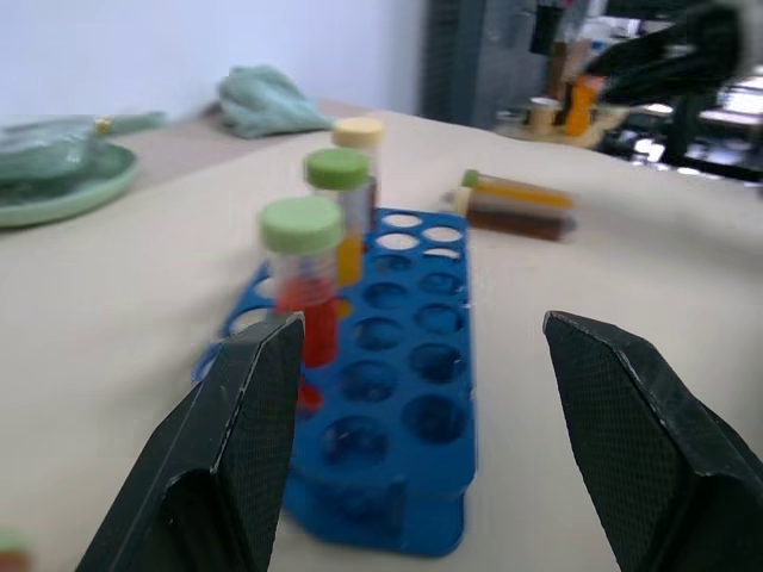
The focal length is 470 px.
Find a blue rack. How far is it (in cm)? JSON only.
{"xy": [383, 471], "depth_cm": 17.9}
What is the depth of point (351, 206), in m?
0.251
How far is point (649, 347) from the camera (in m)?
0.075
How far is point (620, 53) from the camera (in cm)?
41.1
